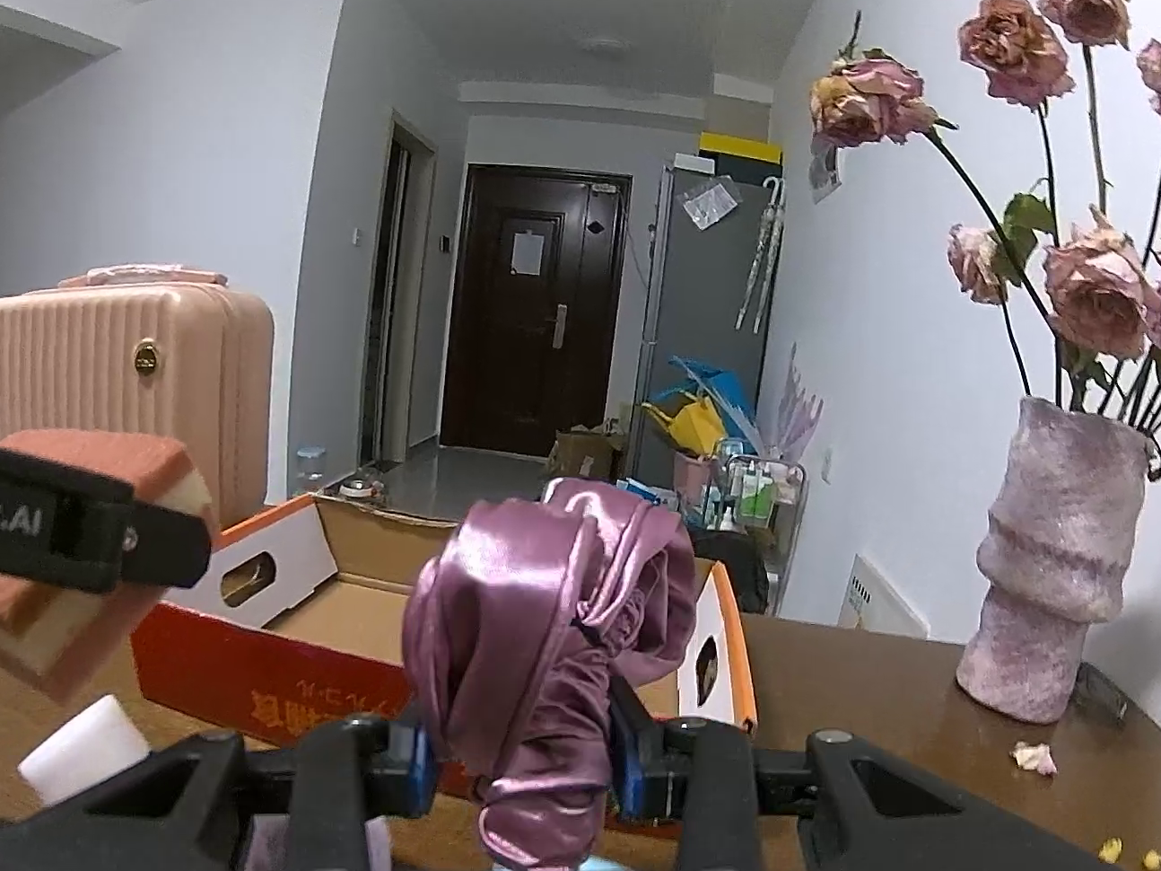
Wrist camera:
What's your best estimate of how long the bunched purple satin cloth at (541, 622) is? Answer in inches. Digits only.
2.3
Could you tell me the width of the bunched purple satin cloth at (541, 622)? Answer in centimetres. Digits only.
3.7
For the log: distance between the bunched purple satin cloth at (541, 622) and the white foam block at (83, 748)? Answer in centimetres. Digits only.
23.6
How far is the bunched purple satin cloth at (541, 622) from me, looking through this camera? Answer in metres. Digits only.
0.098
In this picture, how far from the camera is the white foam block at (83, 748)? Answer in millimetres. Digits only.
222
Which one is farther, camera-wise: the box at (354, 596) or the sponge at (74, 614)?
box
